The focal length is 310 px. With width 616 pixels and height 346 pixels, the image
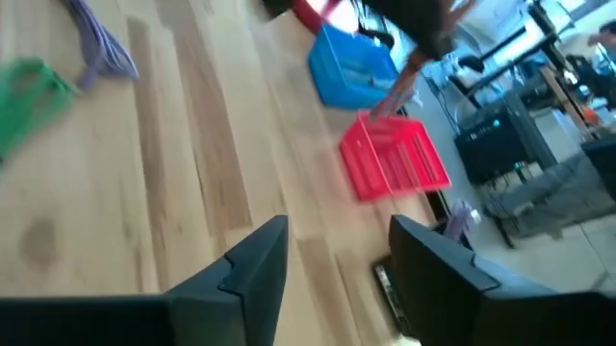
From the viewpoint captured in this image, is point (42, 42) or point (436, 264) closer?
point (436, 264)

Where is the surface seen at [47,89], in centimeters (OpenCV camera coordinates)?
(-20.5, -6.4, 23.7)

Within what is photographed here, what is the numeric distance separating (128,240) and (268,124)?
0.19 meters

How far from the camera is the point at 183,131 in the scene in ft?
0.97

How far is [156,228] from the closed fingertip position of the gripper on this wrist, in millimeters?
192

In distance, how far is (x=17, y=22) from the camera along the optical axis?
248mm

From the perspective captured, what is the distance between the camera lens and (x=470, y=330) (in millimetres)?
62

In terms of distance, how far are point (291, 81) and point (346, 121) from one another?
0.10 metres

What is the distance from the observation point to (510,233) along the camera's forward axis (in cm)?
272.2

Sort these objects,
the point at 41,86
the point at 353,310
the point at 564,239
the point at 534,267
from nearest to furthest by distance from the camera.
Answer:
the point at 41,86 < the point at 353,310 < the point at 534,267 < the point at 564,239

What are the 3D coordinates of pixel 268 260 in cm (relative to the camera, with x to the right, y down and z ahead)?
(-1.1, 2.1, 7.6)

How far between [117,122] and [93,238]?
0.10 meters

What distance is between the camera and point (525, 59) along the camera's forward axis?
292.9 centimetres

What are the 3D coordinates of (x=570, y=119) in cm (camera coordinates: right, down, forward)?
(220.5, -46.1, 265.7)

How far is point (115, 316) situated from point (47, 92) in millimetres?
282

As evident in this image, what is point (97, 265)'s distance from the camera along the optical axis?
0.21 m

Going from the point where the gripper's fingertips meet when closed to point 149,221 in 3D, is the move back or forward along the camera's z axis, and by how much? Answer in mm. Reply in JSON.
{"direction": "forward", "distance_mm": 134}

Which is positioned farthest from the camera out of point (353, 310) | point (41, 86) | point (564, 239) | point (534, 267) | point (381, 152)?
point (564, 239)

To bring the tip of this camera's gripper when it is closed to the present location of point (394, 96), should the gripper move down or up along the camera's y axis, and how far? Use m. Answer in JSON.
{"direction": "up", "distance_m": 0.082}

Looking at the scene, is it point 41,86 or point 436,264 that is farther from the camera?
point 41,86

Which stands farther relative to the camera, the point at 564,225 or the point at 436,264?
the point at 564,225

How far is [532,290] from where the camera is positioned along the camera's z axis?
0.06m

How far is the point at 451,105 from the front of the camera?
314.2 centimetres

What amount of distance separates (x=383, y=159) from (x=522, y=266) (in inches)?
109.79

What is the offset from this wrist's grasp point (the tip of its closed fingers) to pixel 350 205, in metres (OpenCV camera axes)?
(0.035, 0.022, 0.281)

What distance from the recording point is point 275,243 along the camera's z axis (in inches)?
3.27

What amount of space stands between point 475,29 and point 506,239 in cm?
238.5
